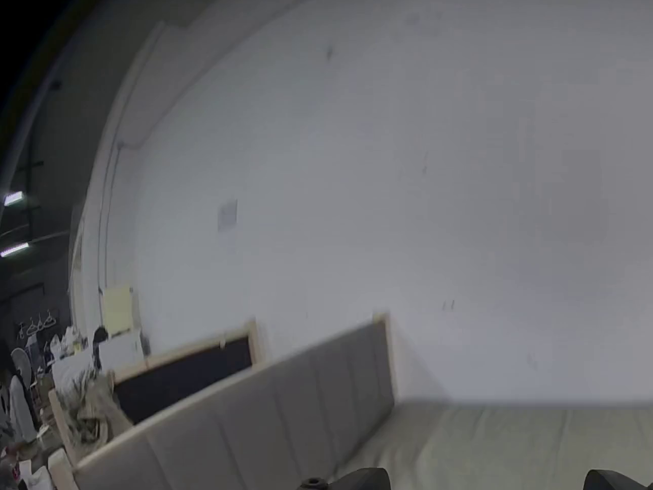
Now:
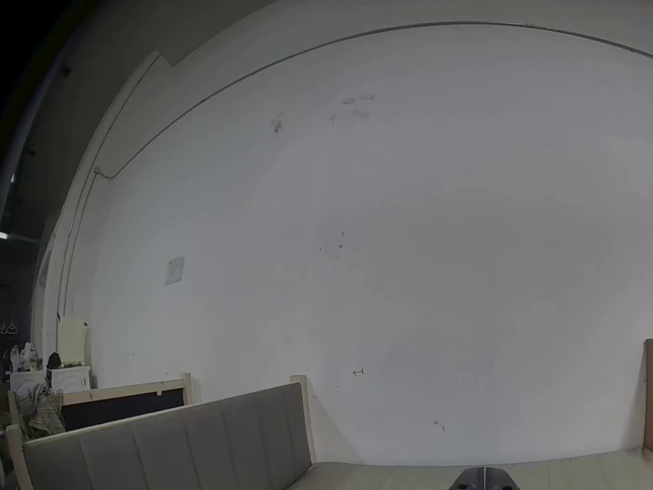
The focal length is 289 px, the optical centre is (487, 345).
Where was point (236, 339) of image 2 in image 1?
[305, 278]
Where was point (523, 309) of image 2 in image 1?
[623, 248]
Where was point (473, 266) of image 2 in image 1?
[573, 199]
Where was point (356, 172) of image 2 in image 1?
[434, 96]
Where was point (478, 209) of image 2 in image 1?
[575, 139]
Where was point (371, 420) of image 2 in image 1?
[460, 356]
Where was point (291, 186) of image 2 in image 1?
[357, 114]
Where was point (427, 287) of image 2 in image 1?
[524, 219]
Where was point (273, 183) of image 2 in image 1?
[334, 112]
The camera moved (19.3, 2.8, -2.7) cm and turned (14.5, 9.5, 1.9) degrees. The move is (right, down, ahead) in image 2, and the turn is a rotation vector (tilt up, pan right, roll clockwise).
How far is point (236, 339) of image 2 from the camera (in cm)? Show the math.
In image 1: (305, 278)
Lens distortion: too large to triangulate
Depth by eye ≈ 108.5 cm
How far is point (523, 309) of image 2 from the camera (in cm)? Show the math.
In image 1: (623, 248)
Lens distortion: too large to triangulate
Depth by eye ≈ 116.8 cm
